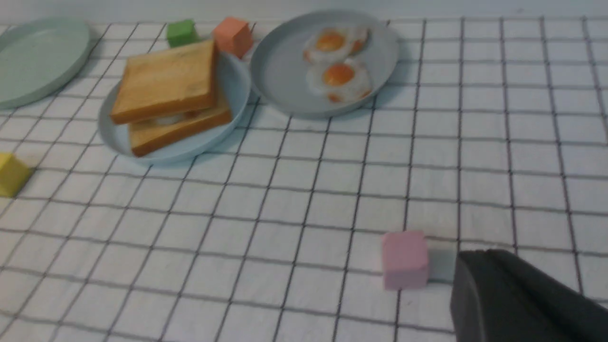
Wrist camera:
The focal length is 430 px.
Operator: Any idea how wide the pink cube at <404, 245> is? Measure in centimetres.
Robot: Approximately 3.6 centimeters
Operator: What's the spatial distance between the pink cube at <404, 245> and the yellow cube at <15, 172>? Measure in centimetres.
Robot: Approximately 44.0 centimeters
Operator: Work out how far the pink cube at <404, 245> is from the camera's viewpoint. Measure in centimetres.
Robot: Approximately 35.5 centimeters
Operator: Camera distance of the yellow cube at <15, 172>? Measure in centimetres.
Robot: Approximately 49.3 centimeters
